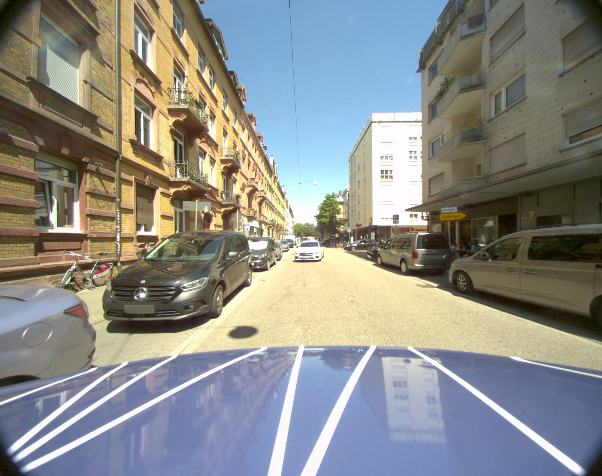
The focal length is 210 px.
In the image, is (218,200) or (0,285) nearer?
(0,285)

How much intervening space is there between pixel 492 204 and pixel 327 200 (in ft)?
147

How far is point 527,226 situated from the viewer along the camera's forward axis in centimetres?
921

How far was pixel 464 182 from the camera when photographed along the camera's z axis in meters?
12.8

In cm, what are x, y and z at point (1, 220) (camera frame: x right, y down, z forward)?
(-663, -44, 466)

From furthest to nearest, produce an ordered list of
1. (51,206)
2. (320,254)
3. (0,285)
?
(320,254)
(51,206)
(0,285)

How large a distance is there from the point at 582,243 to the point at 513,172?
26.5 ft

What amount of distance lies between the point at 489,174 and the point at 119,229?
1645 centimetres

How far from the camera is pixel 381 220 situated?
2923 cm

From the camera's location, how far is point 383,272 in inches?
423

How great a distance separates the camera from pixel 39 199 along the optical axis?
6.76 m

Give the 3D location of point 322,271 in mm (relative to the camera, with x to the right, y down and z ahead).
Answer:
(1043, 1571, 10697)

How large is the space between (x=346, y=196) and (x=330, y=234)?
12.5 meters

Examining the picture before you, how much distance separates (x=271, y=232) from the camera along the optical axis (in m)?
42.5

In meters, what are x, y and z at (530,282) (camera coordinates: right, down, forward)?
(4.53, 0.83, 4.20)

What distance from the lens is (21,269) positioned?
4.99 meters

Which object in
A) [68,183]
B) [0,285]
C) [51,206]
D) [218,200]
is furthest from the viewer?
[218,200]

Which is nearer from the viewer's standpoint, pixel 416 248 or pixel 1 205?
pixel 1 205

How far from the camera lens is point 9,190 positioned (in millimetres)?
4782

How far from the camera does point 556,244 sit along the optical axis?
3887 millimetres

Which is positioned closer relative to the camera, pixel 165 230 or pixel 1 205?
pixel 1 205

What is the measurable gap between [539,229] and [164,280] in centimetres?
1322

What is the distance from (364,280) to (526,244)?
4925mm
